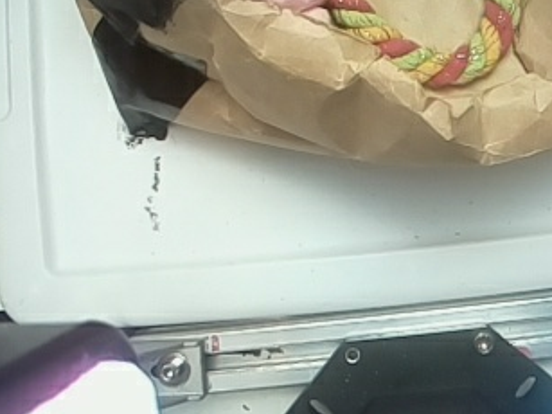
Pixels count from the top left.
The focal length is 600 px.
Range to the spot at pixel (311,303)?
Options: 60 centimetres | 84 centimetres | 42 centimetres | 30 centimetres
30 centimetres
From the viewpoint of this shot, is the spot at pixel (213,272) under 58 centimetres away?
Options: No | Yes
Yes
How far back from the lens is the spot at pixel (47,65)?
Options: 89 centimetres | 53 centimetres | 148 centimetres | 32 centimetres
32 centimetres
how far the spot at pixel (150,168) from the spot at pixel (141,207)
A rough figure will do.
2 centimetres
